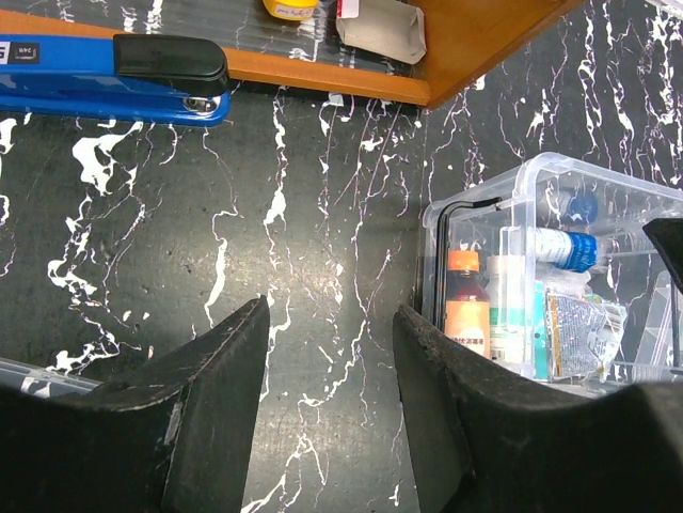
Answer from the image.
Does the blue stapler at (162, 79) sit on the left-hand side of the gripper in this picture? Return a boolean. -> True
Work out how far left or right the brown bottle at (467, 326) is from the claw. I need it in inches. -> 4.0 in right
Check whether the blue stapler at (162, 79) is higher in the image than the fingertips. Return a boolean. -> True
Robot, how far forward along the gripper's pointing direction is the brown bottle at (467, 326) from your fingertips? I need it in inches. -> 3.3 in
